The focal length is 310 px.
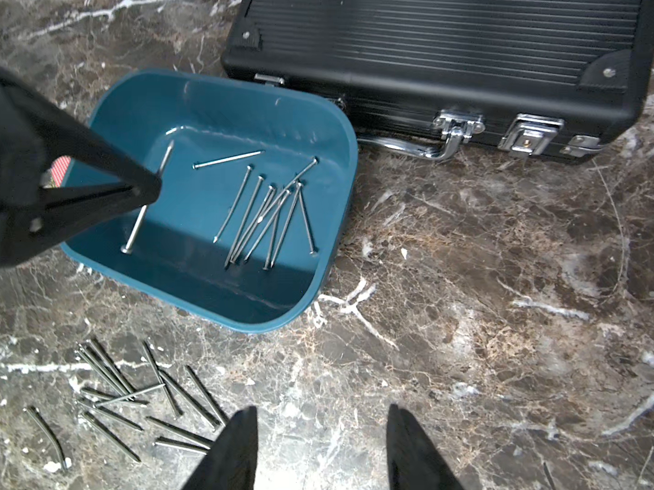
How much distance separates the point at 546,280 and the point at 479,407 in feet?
0.323

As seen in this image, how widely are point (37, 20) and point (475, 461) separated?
0.693 m

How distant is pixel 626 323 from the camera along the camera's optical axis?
0.214 metres

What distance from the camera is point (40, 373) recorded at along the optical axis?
299 mm

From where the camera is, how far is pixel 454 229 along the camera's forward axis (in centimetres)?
24.9

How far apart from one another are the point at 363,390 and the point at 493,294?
0.120m

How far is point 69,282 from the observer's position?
0.315m

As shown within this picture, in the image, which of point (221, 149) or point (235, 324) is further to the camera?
point (221, 149)

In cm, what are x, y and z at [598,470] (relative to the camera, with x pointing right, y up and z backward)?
(17.4, -13.4, -20.1)

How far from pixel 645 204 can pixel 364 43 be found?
0.229m

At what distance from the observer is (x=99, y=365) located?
28.4 cm

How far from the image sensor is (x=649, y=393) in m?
0.204

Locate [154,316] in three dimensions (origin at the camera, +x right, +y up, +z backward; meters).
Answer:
(-0.164, -0.064, -0.287)

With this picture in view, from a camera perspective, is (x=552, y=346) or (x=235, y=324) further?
(x=552, y=346)

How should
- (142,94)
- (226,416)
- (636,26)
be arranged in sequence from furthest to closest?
(142,94) > (226,416) > (636,26)

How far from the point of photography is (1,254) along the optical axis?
11.7 centimetres

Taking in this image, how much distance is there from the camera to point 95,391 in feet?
0.929

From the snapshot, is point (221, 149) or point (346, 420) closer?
point (346, 420)

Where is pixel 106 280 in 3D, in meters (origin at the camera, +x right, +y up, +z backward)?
(-0.224, -0.034, -0.306)

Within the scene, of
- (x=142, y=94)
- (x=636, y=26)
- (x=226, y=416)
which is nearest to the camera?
(x=636, y=26)

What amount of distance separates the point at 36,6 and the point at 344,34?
492mm

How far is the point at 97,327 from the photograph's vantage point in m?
0.297

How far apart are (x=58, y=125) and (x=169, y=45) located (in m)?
0.299
